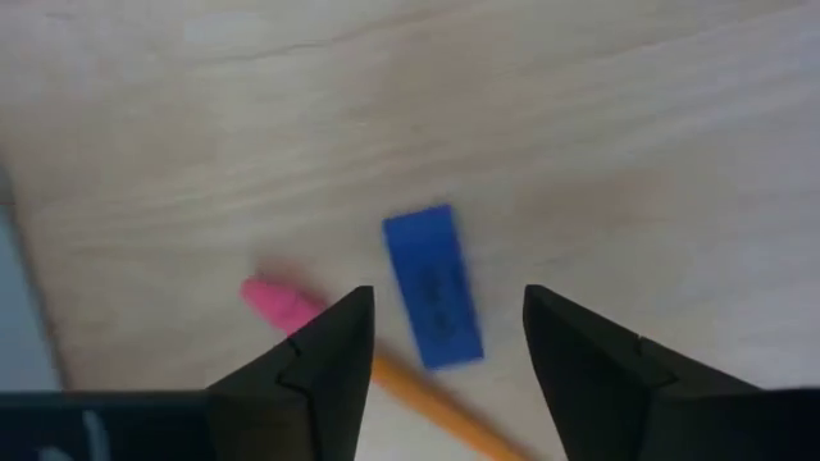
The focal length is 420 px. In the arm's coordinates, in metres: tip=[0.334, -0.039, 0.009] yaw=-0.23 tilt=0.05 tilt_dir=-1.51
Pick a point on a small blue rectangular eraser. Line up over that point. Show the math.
Small blue rectangular eraser: at (436, 287)
Spot straight below the gripper: (446, 279)
Offset right in the picture ≈ -0.003 m
Offset up in the picture ≈ -0.003 m
Picture right, in the arm's axes = (cos(yaw), sin(yaw)) = (cos(-0.23), sin(-0.23)) = (0.974, -0.228)
Picture up, in the arm's axes = (-sin(yaw), cos(yaw)) = (0.228, 0.974)
Move = offset right × picture right + offset up × picture up = -0.003 × (0.974, -0.228) + (-0.003) × (0.228, 0.974) = (-0.004, -0.002) m
New position = tip + move = (0.334, -0.039) + (-0.004, -0.002) = (0.330, -0.041) m
Distance to move = √((-0.004)² + (-0.002)²) = 0.004 m
Lined up before the move (within 0.02 m)? 0.004 < 0.02, so yes
